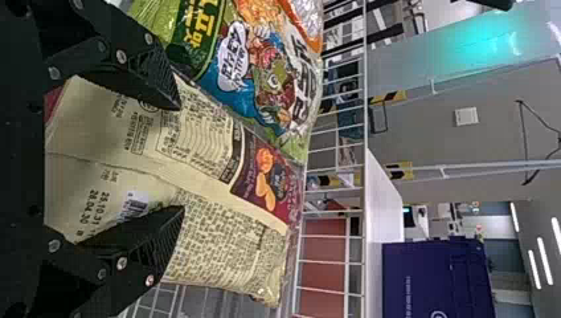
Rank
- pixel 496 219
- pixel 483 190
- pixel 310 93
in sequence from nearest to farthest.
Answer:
pixel 310 93, pixel 483 190, pixel 496 219

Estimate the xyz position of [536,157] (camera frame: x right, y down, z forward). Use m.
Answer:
(1.444, -0.004, 1.633)

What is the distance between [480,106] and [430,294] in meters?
1.498

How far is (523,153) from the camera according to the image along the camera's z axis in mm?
1673

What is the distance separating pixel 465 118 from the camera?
1922 millimetres

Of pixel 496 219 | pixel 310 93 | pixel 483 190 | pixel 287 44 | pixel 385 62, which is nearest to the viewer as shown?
pixel 287 44

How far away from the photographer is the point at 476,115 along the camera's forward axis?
189.1 centimetres

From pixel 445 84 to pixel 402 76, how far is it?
367 mm

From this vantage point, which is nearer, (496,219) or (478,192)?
(478,192)

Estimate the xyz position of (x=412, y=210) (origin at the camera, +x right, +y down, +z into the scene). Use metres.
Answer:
(1.224, 0.502, 2.753)

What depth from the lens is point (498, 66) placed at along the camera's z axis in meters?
1.930

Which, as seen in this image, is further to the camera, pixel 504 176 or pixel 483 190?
pixel 483 190

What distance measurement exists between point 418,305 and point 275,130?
92.6 cm

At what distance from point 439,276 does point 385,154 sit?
4.313ft

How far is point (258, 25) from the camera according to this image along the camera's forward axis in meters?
0.295

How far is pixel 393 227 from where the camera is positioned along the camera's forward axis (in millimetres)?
1269

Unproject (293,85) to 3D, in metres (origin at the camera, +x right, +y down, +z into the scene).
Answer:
(0.010, -0.084, 0.333)

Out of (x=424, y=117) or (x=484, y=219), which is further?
(x=484, y=219)

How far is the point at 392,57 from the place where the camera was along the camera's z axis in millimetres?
2544

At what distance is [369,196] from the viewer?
3.540 feet

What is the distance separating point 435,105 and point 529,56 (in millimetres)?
664

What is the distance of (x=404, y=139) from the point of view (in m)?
2.111

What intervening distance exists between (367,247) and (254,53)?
0.856m
